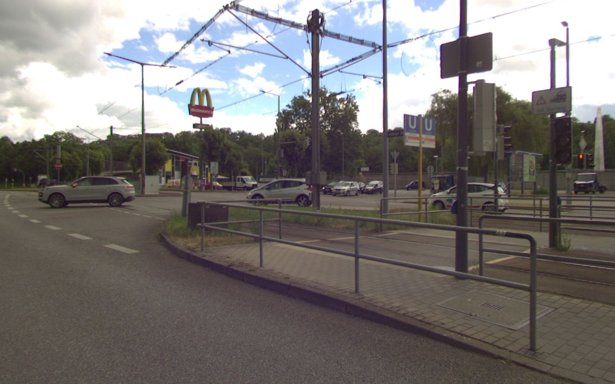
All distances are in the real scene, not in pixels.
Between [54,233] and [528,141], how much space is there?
2111 inches

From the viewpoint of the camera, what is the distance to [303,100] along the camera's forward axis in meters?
73.3

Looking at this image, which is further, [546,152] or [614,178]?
[614,178]

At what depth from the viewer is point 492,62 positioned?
18.5ft

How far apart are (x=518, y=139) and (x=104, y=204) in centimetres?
4819

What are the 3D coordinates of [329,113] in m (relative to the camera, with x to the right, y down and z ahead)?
(3.66, -12.49, 70.64)

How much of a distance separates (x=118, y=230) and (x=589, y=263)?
11945 millimetres

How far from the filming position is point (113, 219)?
16625 millimetres

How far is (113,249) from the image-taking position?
9473 millimetres

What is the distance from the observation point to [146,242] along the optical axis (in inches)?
405

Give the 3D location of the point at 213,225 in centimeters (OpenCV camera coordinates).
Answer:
(-183, 62, 843)

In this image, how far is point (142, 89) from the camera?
36683mm

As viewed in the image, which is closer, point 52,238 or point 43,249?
point 43,249

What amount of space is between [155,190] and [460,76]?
37.9 m

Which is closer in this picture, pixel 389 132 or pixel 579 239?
pixel 579 239

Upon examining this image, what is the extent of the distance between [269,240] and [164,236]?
2.60 m

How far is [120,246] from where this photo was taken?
985cm

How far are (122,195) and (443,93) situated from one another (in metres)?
46.8

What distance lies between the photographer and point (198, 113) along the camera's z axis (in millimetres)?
64468

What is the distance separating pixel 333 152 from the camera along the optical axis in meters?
75.1

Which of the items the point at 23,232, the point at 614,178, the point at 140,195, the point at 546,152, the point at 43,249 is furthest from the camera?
the point at 614,178

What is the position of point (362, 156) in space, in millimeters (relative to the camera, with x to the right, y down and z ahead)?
(8974, -5674, 71072)

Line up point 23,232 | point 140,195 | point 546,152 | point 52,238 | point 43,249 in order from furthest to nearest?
1. point 546,152
2. point 140,195
3. point 23,232
4. point 52,238
5. point 43,249
